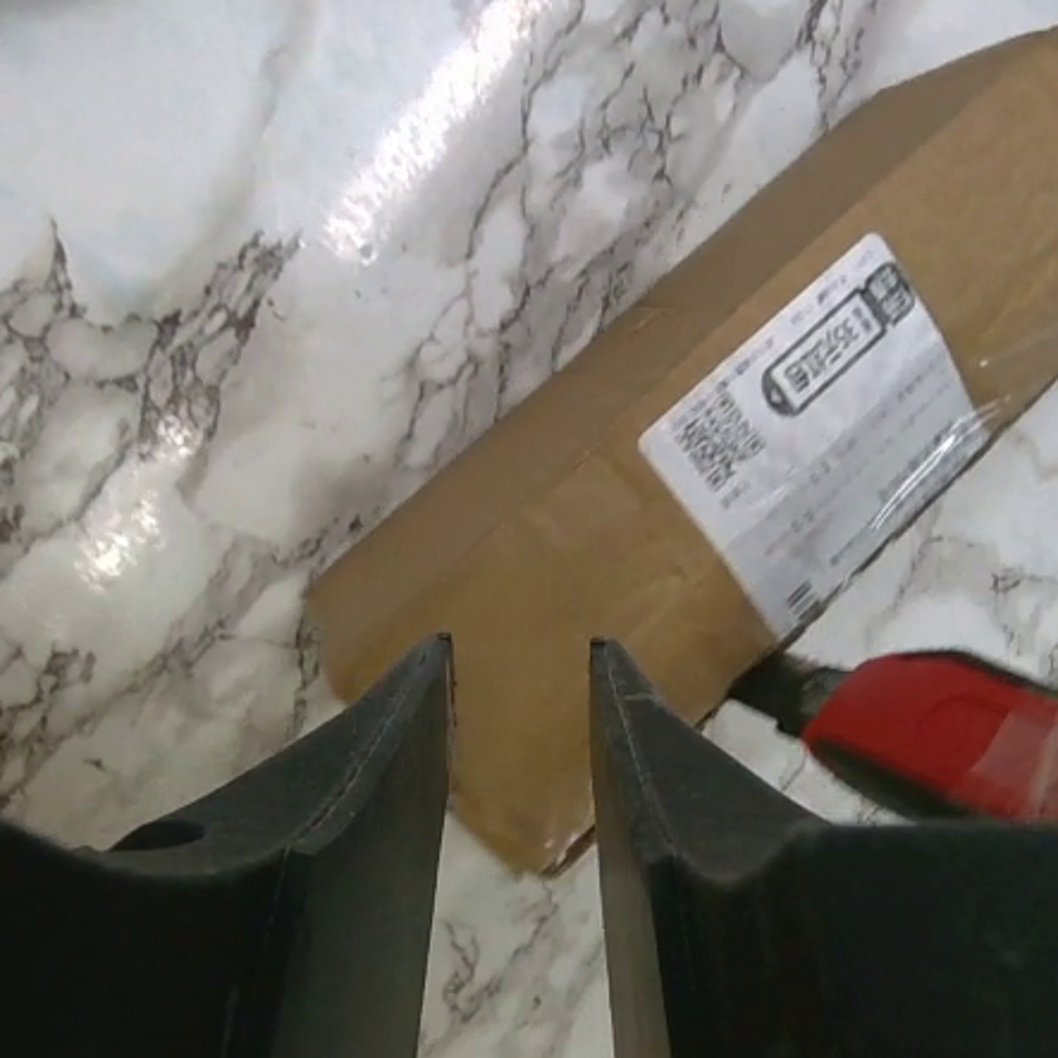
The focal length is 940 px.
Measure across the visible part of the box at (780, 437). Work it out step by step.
Real size: about 9.1 cm
Opposite edges: (645, 297), (882, 543)
Apparent size = sqrt((882 - 645)^2 + (543 - 297)^2) = 342 px
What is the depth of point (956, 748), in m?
0.160
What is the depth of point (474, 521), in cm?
21.2
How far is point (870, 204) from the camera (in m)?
0.214
